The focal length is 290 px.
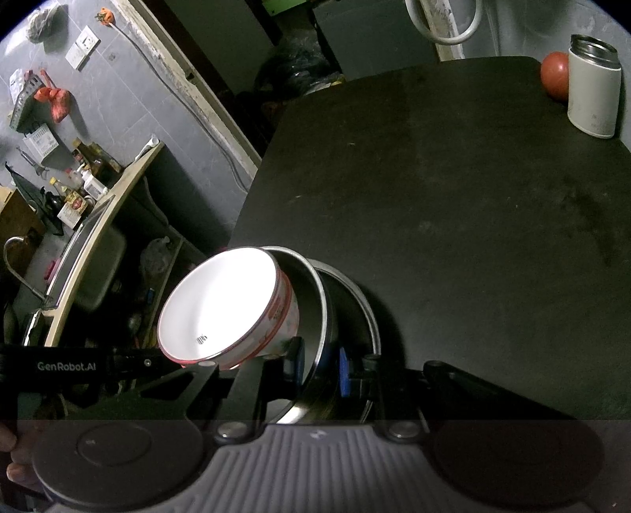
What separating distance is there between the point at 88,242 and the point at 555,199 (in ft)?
3.525

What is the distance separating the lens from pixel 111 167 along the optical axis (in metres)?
0.943

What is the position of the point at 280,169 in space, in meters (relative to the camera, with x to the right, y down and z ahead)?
(-0.057, -0.149, 0.393)

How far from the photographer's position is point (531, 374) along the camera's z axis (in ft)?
0.483

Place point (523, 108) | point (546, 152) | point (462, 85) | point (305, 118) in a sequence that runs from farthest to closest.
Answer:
1. point (305, 118)
2. point (462, 85)
3. point (523, 108)
4. point (546, 152)

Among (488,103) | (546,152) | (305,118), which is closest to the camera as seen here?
(546,152)

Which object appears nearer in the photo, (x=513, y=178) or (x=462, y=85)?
(x=513, y=178)

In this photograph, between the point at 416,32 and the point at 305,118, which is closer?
the point at 305,118

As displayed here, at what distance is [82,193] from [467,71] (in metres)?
1.440

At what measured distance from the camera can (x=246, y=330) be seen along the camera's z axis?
13.8 centimetres

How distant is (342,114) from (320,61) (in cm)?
136.1

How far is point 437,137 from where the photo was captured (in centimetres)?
29.5

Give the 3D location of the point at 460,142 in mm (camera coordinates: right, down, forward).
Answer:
(156, -149, 277)

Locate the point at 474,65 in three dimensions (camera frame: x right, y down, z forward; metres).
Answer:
(0.266, -0.362, 0.356)

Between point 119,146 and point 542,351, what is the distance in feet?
4.450

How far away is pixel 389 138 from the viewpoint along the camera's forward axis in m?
0.329

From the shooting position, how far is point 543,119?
9.50 inches

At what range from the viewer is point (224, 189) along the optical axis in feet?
3.594

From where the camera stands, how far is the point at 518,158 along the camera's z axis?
0.767 ft

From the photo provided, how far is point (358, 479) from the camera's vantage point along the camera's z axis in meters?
0.043

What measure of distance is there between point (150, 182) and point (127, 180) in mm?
160

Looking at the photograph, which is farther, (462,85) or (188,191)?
(188,191)

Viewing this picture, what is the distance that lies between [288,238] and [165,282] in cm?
97.5
